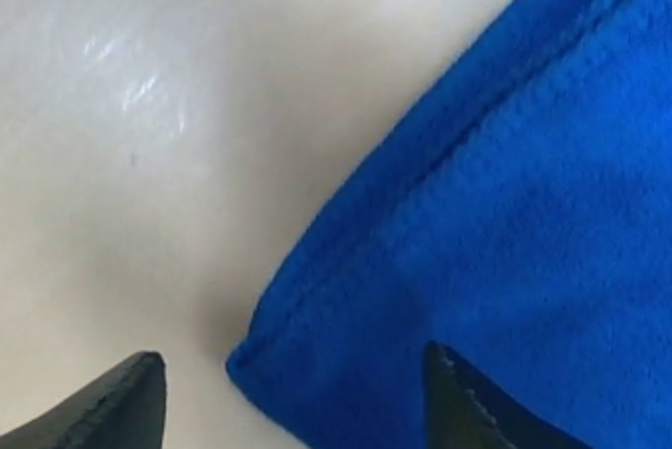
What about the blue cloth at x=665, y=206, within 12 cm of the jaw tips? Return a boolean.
true

